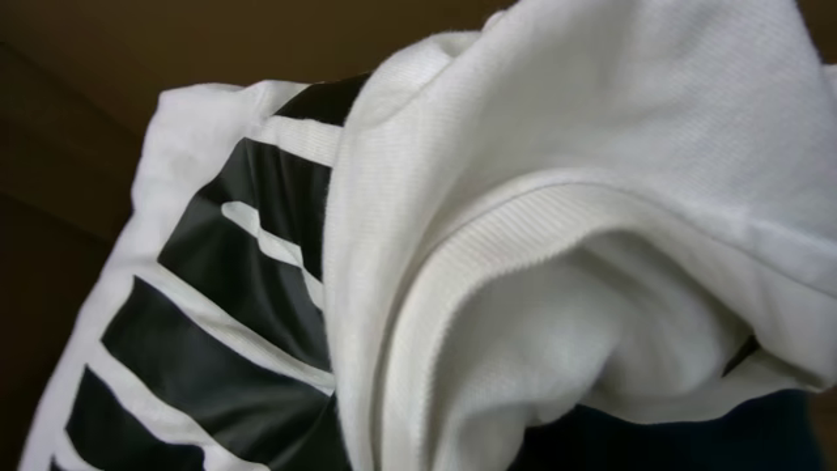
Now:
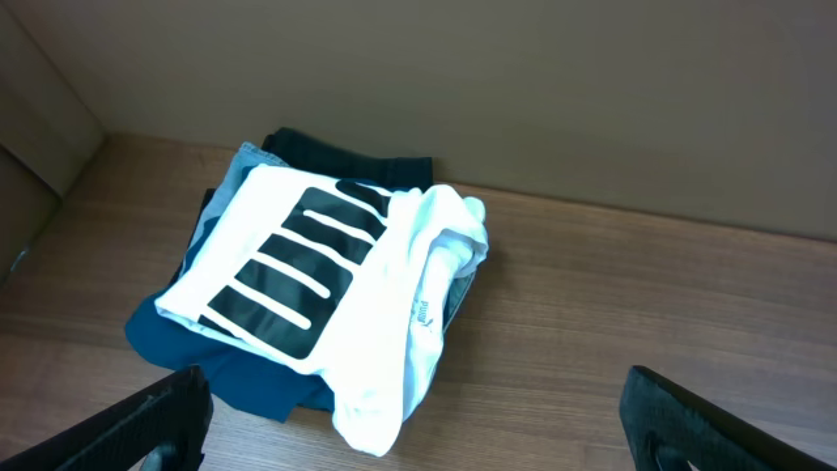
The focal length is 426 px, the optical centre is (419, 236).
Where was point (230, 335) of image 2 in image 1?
out of view
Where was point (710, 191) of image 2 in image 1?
out of view
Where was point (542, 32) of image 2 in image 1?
out of view
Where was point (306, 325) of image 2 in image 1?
out of view
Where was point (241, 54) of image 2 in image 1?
out of view
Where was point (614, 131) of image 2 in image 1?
out of view
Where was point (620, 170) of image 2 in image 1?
out of view
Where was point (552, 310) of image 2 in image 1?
out of view
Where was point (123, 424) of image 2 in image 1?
on the gripper
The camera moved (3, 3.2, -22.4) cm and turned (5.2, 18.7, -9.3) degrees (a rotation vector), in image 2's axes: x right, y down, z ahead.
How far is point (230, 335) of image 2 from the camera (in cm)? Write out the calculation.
In image 1: out of view, so can't triangulate
Depth by eye ≈ 31.1 cm
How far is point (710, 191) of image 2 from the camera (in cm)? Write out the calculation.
In image 1: out of view, so can't triangulate
Depth by eye ≈ 48.5 cm
